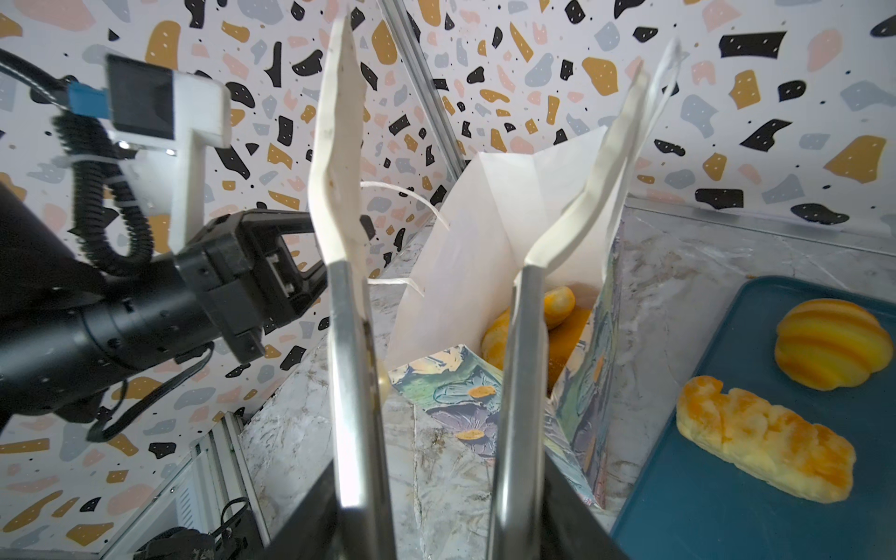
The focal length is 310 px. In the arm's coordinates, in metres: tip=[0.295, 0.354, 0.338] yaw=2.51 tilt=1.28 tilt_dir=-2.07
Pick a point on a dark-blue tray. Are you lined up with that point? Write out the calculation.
Dark-blue tray: pixel (698, 510)
Spot straight below the gripper: (437, 457)
Offset right in the image ≈ 0.120 m
Offset up in the image ≈ 0.028 m (measured in the arm's xy plane; from this camera angle, the point appears below the landing spot)
Image right, in the arm's axes = (cos(yaw), sin(yaw)) = (cos(2.51), sin(2.51)) = (-0.807, 0.590)
Image up, in the arm's axes = (-sin(yaw), cos(yaw)) = (-0.590, -0.807)
Move = offset right · image right + offset up · image up = 0.120 · (-0.807, 0.590) + 0.028 · (-0.590, -0.807) = (-0.113, 0.048) m
Goal = tip + move = (0.295, 0.354) + (-0.113, 0.048) = (0.182, 0.402) m
Distance to move = √((-0.113)² + 0.048²) = 0.123 m
Lined up (within 0.02 m)? 0.123 ≥ 0.02, so no
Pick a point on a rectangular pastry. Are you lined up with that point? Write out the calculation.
Rectangular pastry: pixel (785, 450)
Spot straight below the gripper: (437, 457)
Offset right in the image ≈ 0.189 m
Offset up in the image ≈ 0.054 m
Image right, in the arm's axes = (cos(yaw), sin(yaw)) = (cos(2.51), sin(2.51)) = (-0.807, 0.590)
Image up, in the arm's axes = (-sin(yaw), cos(yaw)) = (-0.590, -0.807)
Move = offset right · image right + offset up · image up = 0.189 · (-0.807, 0.590) + 0.054 · (-0.590, -0.807) = (-0.184, 0.068) m
Goal = tip + move = (0.295, 0.354) + (-0.184, 0.068) = (0.111, 0.422) m
Distance to move = √((-0.184)² + 0.068²) = 0.196 m
Lined up (within 0.02 m)? 0.196 ≥ 0.02, so no
